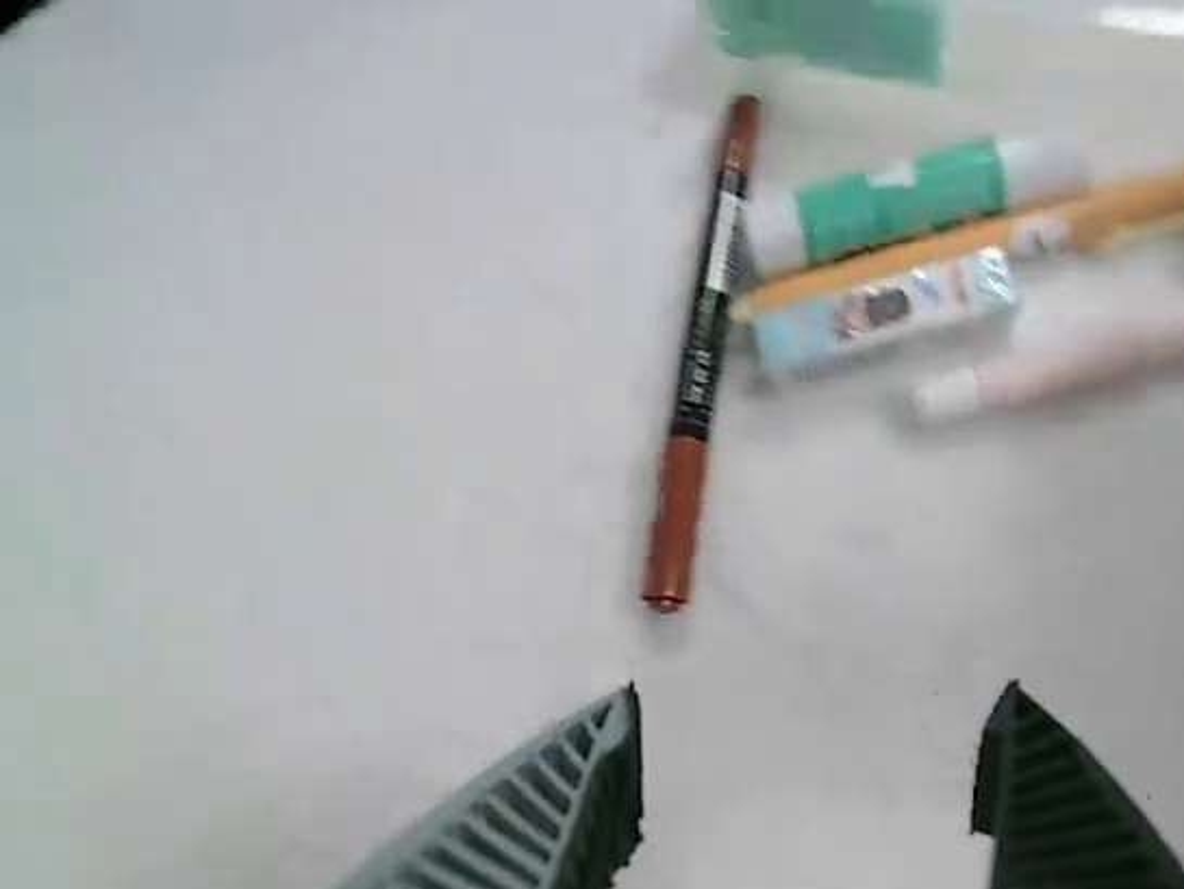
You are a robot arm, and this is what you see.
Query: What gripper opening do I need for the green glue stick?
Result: 1.8 cm
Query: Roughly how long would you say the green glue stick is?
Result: 8.6 cm
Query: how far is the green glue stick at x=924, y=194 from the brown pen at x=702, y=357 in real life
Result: 6.8 cm
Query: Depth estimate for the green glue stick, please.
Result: 24.6 cm
